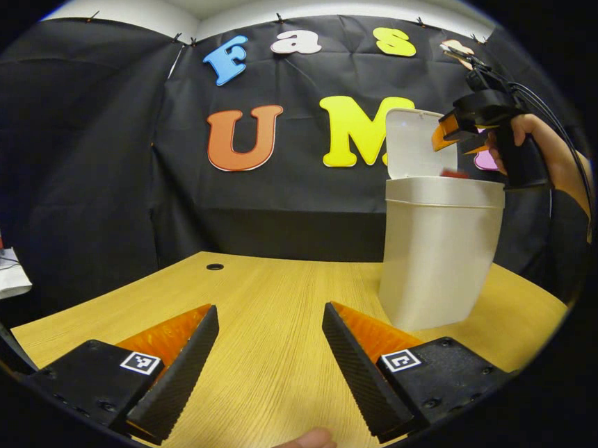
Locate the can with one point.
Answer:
(454,173)

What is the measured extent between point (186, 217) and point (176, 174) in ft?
0.621

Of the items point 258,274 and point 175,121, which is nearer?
point 258,274

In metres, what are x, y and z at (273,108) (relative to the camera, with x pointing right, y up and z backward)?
(-0.080, 0.473, -0.700)

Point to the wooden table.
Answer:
(261, 290)

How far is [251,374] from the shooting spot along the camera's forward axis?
8.53 inches

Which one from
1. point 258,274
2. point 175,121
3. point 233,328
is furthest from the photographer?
point 175,121

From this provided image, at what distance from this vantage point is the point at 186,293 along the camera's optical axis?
1.365 feet

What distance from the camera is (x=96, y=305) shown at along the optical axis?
0.915 ft

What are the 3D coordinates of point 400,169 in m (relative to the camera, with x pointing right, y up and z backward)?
(0.217, 0.128, -0.423)

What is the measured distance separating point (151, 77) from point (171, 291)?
0.951 metres

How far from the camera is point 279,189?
2.307 feet

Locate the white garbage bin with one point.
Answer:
(438, 255)

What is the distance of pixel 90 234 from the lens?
0.491 meters

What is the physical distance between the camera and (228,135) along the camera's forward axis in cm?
71.3

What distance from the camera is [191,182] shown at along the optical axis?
2.369 feet

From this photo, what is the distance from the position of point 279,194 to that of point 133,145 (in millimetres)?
597

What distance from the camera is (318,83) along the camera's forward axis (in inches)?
26.28

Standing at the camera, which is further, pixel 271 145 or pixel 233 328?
pixel 271 145

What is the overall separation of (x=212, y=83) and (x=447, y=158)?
0.908 m
